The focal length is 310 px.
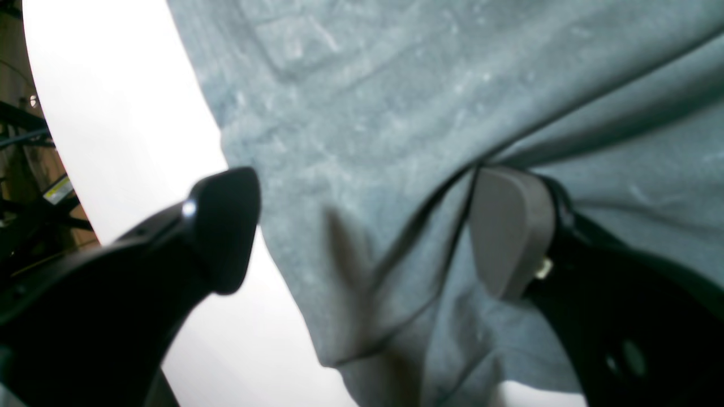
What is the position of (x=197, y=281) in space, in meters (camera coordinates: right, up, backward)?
(-0.042, -0.018, -0.075)

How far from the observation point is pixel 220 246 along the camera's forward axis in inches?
3.13

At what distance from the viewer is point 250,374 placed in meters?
0.212

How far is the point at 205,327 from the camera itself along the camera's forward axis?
0.223 m

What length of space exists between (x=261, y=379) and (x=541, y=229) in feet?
0.695

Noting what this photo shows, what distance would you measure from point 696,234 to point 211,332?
257 mm

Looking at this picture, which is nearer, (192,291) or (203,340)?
(192,291)

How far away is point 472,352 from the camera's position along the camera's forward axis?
105 mm

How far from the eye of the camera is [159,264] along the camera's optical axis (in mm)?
65

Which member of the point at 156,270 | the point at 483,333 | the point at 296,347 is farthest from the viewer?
the point at 296,347

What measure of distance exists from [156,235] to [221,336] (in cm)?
18.0

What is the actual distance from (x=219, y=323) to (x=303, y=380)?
0.073 metres

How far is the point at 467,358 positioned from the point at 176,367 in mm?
277

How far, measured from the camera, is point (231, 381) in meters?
0.228

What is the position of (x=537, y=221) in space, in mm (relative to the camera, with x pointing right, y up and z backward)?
(35, -3, -64)

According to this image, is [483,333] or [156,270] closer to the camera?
[156,270]

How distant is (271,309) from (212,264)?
11.3 centimetres

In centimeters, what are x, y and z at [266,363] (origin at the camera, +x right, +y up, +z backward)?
(-6.6, -10.2, -19.8)

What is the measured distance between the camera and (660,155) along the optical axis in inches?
2.97

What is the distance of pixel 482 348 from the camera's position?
0.345 ft

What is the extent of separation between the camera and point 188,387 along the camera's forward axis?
0.270 meters

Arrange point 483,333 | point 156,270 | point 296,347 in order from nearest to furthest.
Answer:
point 156,270, point 483,333, point 296,347

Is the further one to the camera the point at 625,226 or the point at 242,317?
the point at 242,317
